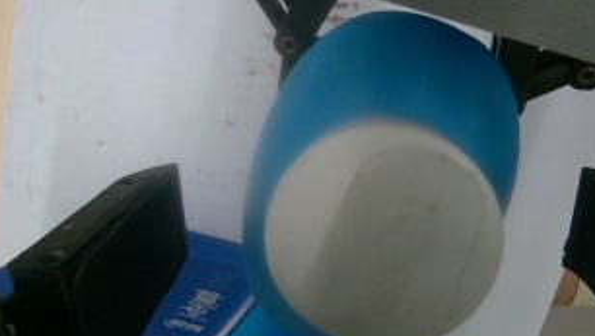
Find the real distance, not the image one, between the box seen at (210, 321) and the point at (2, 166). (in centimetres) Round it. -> about 27 centimetres
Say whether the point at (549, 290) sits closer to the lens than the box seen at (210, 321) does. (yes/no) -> no
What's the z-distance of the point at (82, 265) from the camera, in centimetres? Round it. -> about 7 centimetres
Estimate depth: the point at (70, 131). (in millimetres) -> about 382 millimetres
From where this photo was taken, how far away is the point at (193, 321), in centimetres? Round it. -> about 26 centimetres
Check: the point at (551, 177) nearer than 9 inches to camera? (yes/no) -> no
